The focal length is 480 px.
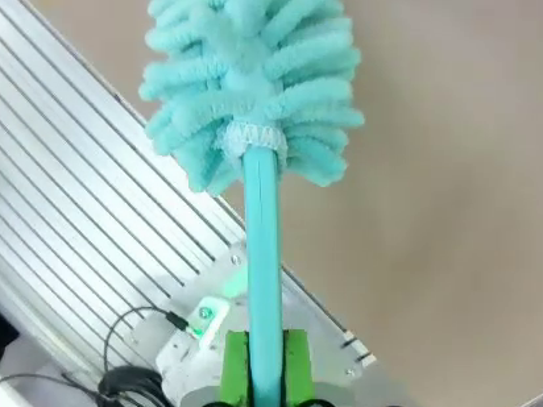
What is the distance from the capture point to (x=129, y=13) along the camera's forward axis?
0.344 metres

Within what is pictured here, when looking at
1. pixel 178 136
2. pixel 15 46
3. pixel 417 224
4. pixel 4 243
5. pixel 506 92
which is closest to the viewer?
pixel 178 136

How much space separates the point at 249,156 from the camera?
13.3cm

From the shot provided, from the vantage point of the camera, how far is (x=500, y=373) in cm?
38.4

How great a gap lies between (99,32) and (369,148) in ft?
0.749

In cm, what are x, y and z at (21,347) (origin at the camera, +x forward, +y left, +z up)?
(71.5, 42.0, -24.3)

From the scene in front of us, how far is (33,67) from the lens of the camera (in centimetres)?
53.6

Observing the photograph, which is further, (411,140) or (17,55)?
(17,55)

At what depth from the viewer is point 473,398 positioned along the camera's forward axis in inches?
15.80

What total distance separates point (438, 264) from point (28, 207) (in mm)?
540

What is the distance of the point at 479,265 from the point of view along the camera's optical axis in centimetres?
35.4

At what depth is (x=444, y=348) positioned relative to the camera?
0.390 metres

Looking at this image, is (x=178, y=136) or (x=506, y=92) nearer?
(x=178, y=136)

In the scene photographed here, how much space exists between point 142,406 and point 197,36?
0.690 meters

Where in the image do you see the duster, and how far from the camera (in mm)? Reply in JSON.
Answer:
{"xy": [247, 37], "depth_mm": 136}

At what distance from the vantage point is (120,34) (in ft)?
1.143

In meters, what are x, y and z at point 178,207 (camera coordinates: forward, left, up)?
(0.565, 0.110, -0.004)

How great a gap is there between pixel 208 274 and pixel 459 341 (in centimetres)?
31.9
